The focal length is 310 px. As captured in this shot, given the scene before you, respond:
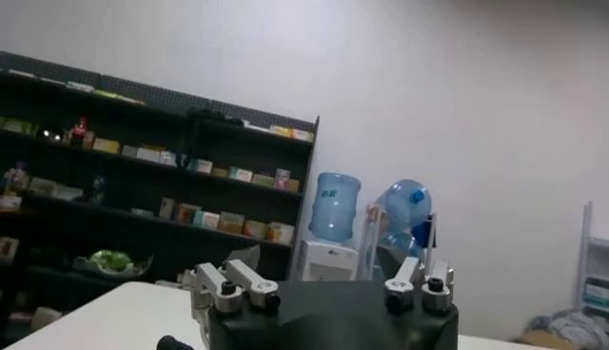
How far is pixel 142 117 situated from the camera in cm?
201.1

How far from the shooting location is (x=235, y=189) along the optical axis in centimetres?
209.5

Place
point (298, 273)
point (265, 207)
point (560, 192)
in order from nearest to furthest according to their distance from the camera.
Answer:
point (298, 273) < point (265, 207) < point (560, 192)

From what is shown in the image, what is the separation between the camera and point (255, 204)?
210.1cm

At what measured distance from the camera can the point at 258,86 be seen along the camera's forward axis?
2211mm

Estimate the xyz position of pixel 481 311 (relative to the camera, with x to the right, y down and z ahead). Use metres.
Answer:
(1.227, 0.943, 2.174)

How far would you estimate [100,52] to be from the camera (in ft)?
6.994

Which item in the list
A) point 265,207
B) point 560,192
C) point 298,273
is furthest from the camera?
point 560,192

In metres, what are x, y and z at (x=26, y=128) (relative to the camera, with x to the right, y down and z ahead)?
(-1.705, -0.293, 1.885)

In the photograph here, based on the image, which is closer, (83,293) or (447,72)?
(83,293)

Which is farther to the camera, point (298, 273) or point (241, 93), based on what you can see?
point (241, 93)

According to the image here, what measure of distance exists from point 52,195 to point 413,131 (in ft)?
7.722

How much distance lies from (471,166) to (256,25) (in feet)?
6.187

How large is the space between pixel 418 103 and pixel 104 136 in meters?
2.175

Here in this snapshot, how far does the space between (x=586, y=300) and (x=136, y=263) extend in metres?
2.996

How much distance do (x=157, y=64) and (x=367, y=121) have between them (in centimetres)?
153.0

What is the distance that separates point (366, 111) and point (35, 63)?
2259 mm

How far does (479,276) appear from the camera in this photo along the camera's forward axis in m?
2.203

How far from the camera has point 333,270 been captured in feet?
5.628

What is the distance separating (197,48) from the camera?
2.201 m

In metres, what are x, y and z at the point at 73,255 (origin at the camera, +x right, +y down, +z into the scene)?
(-1.400, 0.472, 1.865)

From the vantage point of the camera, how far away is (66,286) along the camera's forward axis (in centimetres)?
183.9

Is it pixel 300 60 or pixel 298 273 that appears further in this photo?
pixel 300 60
